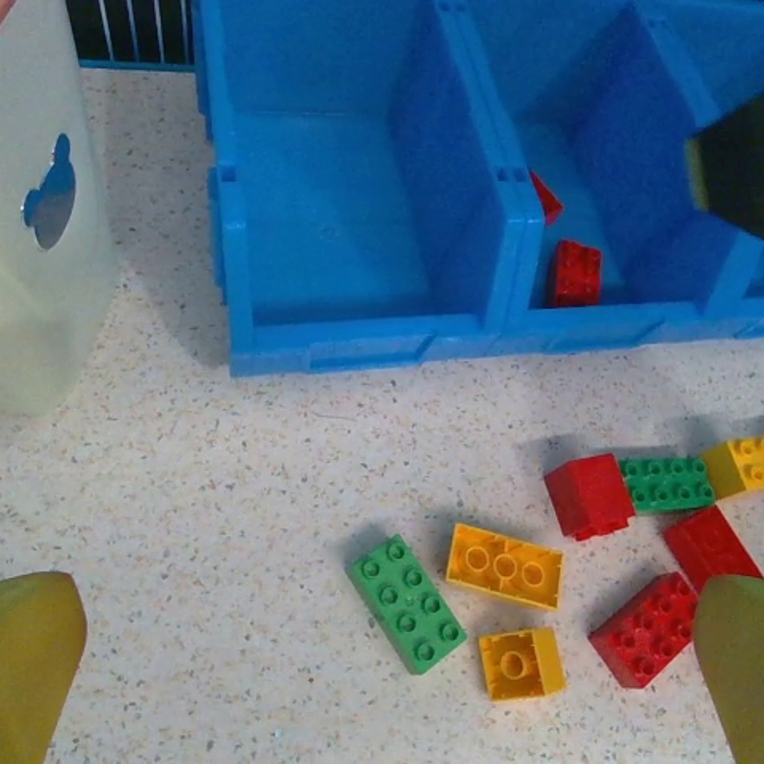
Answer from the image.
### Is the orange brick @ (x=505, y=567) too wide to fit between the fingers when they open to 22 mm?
Yes

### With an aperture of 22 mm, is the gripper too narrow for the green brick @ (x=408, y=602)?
Yes

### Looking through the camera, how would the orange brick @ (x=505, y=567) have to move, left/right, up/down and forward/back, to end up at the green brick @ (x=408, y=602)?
Left 54 mm / down 11 mm / back 23 mm

